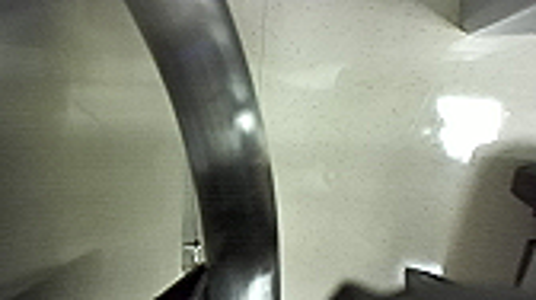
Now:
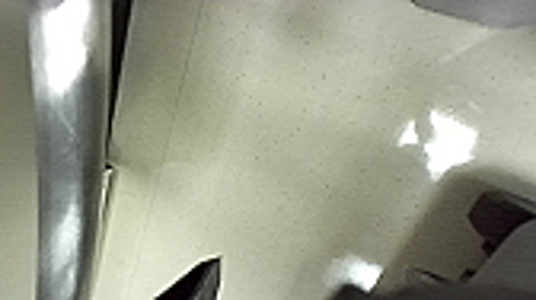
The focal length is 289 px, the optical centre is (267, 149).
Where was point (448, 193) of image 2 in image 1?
[477, 180]
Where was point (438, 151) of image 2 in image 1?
[456, 146]
